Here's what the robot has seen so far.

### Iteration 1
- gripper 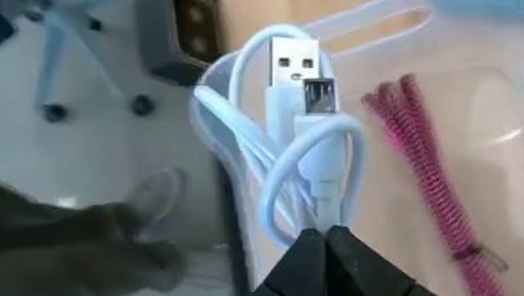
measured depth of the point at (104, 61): 140.3 centimetres
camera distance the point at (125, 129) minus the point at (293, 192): 126.9 centimetres
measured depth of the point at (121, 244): 99.4 centimetres
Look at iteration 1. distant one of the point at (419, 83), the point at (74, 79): The point at (74, 79)

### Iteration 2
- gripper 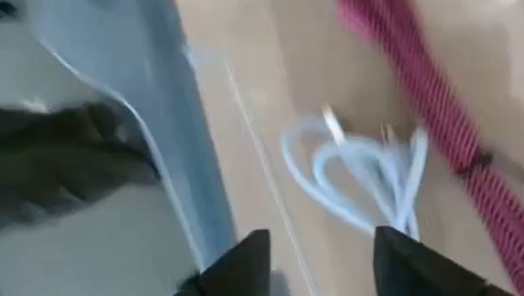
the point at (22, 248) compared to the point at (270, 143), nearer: The point at (270, 143)
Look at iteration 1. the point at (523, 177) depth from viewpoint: 19.7 centimetres
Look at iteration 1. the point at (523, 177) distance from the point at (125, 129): 130.7 centimetres
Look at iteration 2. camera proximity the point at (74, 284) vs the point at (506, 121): The point at (506, 121)
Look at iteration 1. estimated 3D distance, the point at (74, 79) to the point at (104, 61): 17.1 centimetres
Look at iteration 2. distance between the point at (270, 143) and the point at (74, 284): 153.9 centimetres
